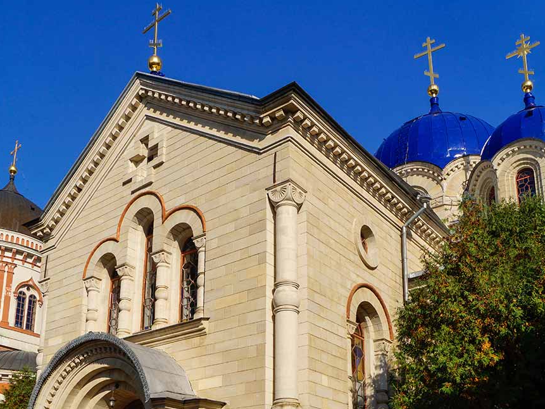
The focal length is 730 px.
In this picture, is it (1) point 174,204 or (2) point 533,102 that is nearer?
(1) point 174,204

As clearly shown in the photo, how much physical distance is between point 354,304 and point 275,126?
4.16 metres

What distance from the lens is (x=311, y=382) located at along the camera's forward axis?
13178 mm

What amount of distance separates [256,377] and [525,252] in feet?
17.7

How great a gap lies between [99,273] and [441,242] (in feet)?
30.9

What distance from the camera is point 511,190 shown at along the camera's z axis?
85.9ft

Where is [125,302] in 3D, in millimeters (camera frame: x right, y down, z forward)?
(-3318, 2214, 16445)

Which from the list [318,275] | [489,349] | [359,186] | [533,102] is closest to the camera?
[489,349]

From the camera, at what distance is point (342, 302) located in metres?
15.2

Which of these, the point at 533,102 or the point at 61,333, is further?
the point at 533,102

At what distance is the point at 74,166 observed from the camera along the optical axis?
19339mm

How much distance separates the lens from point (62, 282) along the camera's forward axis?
18.4 meters

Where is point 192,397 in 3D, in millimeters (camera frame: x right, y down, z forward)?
(-1463, 3508, 13343)

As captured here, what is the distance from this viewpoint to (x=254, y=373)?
13.2 metres

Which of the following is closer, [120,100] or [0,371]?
[120,100]

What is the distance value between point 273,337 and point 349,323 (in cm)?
267

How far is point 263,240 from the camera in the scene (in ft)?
46.2

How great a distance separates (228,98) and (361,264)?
4.67m

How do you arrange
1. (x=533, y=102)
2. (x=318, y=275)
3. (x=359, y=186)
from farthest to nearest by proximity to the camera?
(x=533, y=102)
(x=359, y=186)
(x=318, y=275)

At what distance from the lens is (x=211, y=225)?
603 inches

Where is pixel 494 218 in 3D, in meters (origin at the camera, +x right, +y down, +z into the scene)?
(4.33, 0.27, 14.45)

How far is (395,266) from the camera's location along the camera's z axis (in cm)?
1810

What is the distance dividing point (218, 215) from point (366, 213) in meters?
3.84
